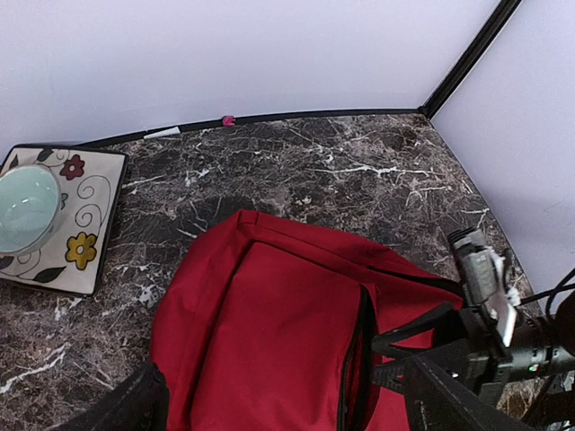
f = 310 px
From the wrist cam's point of view, where is the teal bowl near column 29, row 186 relative to the gripper's aim, horizontally and vertically (inches)? Format: JSON Count right and down as positive.
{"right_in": -12.3, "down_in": -0.1}

What is the current distance between the fingertips and the bag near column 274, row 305 (inches)? Format: JSON
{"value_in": 9.5}

Robot, how far forward along the gripper's axis is the teal bowl from your fingertips (inches)? Format: JSON
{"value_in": 8.6}

How far forward of the tool tip is the floral square plate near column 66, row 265, along the tool axis (inches)? Format: JSON
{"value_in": 7.6}

What's the horizontal offset of the floral square plate from the tool tip in this view (inches)? Format: JSON Count right as positive.
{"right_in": -10.2}

